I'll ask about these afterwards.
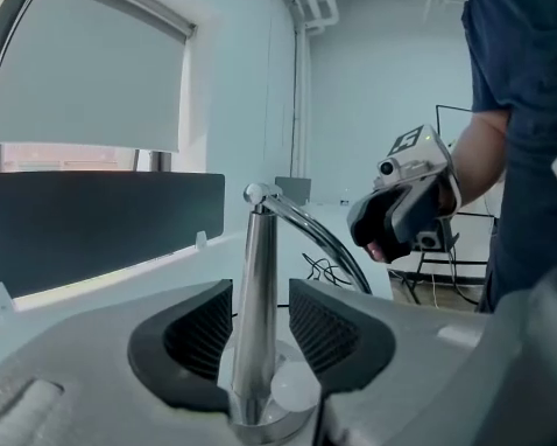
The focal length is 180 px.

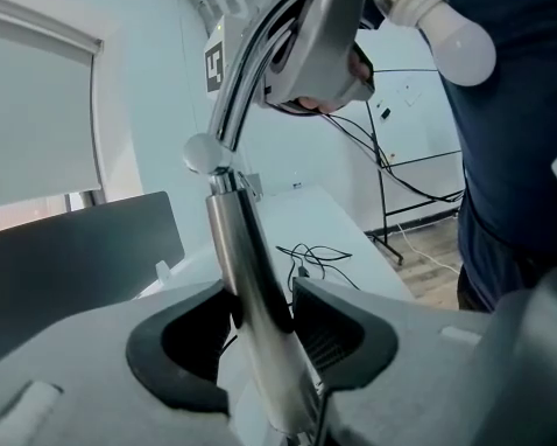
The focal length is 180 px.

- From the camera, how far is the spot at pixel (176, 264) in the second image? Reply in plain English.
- Around 517 mm.
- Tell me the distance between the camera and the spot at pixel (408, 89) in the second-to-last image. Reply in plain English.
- Somewhere near 1204 mm.
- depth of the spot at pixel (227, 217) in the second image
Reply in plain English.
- That's 90 mm.
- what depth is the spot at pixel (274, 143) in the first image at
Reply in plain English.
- 1154 mm or so.
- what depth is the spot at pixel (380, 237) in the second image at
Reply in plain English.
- Close to 1925 mm.
